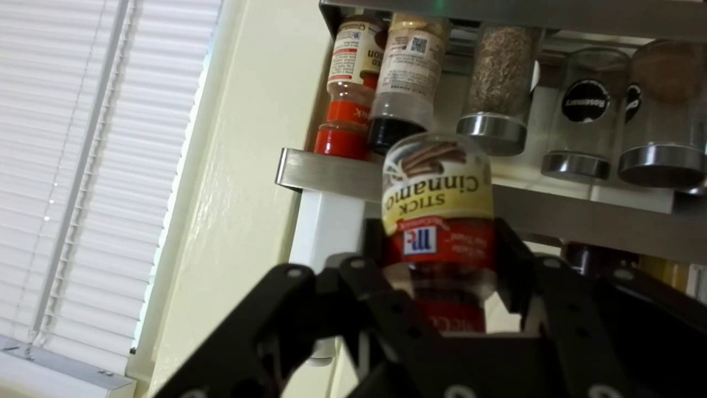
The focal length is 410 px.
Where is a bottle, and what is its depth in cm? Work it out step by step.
Position in the image: (418, 33)
Endpoints: (379, 80), (435, 90)
Size in pixels = √((435 - 379)² + (90 - 80)²) = 57 px
True size ≈ 3.9 cm
Distance from the camera = focal length × true size / size in pixels = 410 × 3.9 / 57 = 28.1 cm
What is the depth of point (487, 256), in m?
0.142
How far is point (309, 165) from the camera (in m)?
0.260
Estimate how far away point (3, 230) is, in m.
0.502
